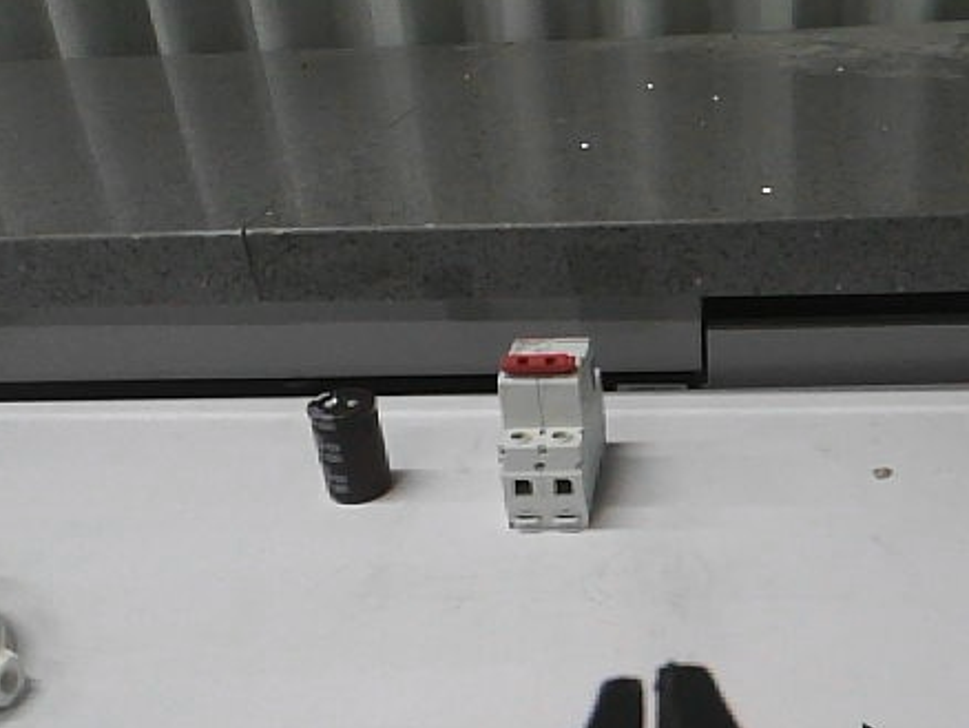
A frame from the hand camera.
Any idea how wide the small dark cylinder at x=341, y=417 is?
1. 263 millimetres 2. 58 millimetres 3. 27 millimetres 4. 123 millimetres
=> 3.
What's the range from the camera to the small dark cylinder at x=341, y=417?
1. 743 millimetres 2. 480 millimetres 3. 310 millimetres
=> 2.
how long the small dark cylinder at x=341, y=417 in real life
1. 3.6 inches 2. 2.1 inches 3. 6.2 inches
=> 2.
